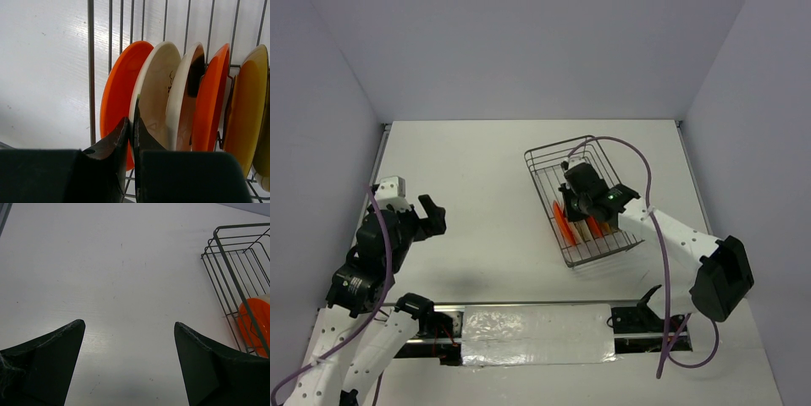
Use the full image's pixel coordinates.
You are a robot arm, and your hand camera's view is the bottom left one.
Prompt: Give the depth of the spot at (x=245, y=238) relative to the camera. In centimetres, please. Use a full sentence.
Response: The distance from the camera to the spot at (x=245, y=238) is 58.8 cm.

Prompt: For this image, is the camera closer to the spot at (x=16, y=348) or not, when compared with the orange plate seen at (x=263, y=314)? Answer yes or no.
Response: Yes

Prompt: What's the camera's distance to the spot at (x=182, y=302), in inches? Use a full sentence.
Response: From the lens, the spot at (x=182, y=302) is about 17.6 in away.

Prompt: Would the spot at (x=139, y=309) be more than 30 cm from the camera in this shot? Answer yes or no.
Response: Yes

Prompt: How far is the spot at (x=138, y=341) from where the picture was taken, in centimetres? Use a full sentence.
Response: The estimated depth of the spot at (x=138, y=341) from the camera is 39.2 cm.

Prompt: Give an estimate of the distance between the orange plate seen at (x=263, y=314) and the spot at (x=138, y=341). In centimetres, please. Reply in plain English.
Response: Straight-line distance, the orange plate seen at (x=263, y=314) to the spot at (x=138, y=341): 28.5 cm.

